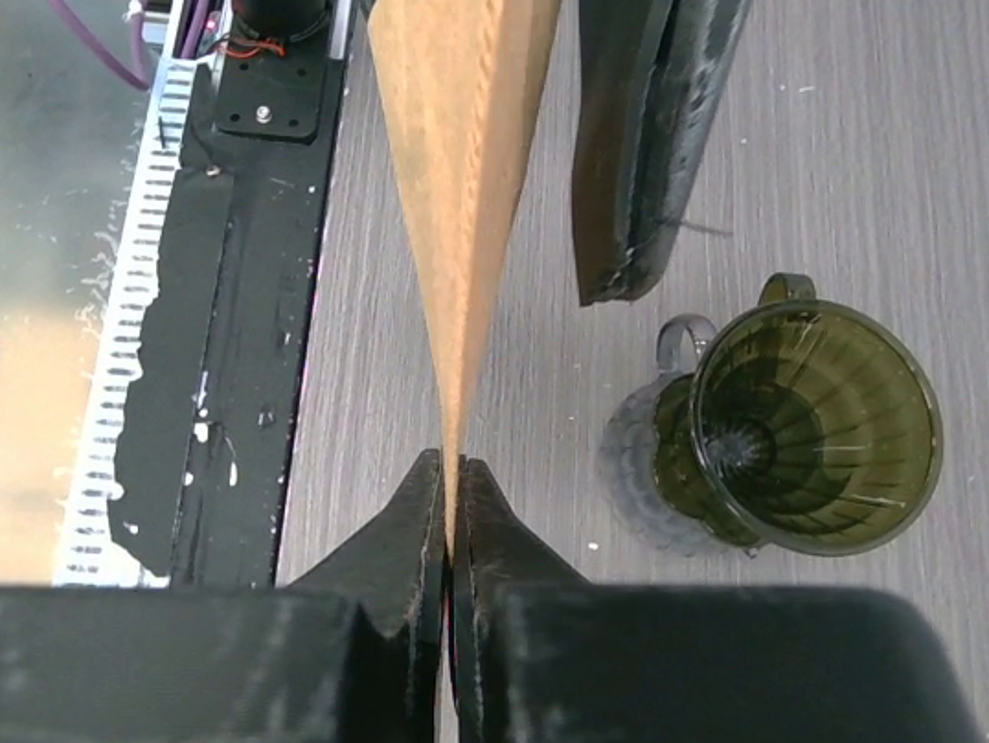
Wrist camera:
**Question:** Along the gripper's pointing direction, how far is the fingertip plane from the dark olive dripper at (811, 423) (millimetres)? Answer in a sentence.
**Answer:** Only counting the approach direction, the dark olive dripper at (811, 423) is forward of the fingertip plane by 124 mm.

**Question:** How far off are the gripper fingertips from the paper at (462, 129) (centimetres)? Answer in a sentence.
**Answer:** The straight-line distance between the gripper tips and the paper at (462, 129) is 7.8 cm.

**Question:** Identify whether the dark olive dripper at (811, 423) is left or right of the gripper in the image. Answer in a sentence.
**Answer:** Relative to my fingers, the dark olive dripper at (811, 423) is on my right.

